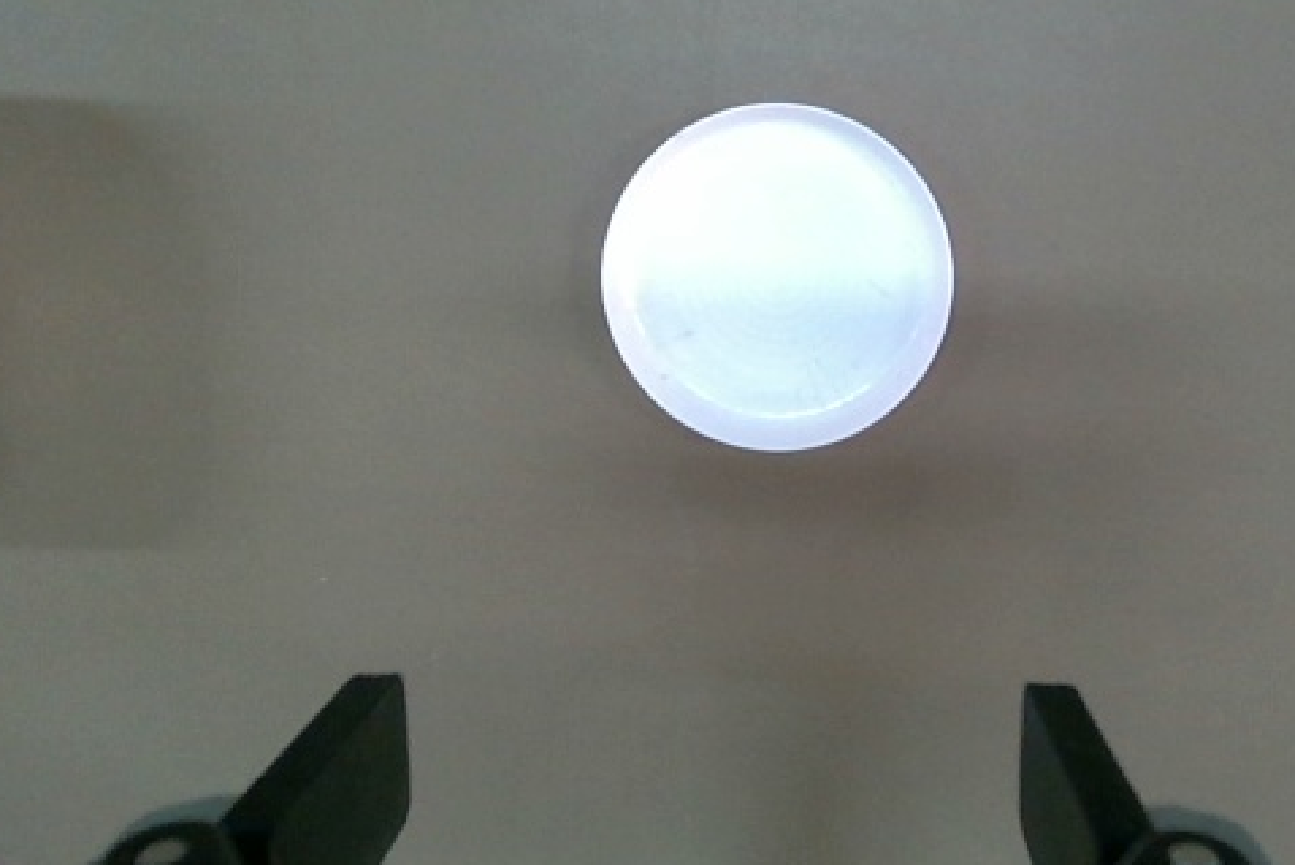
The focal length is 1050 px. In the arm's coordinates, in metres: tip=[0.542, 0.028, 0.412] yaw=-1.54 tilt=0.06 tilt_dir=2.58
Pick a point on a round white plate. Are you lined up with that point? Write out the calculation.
Round white plate: pixel (776, 275)
Where the gripper would land: (792, 309)
Gap right in the picture ~ -0.008 m
Gap up in the picture ~ 0.018 m
Picture right, in the arm's axes = (cos(yaw), sin(yaw)) = (cos(-1.54), sin(-1.54)) = (0.031, -1.000)
Picture up, in the arm's axes = (-sin(yaw), cos(yaw)) = (1.000, 0.031)
Move = gap right * picture right + gap up * picture up = -0.008 * (0.031, -1.000) + 0.018 * (1.000, 0.031) = (0.018, 0.009) m
Goal = tip + move = (0.542, 0.028) + (0.018, 0.009) = (0.560, 0.037) m
Distance to move = sqrt(0.018**2 + 0.009**2) = 0.02012 m
Lined up (within 0.02 m)? 0.02012 >= 0.02, so no
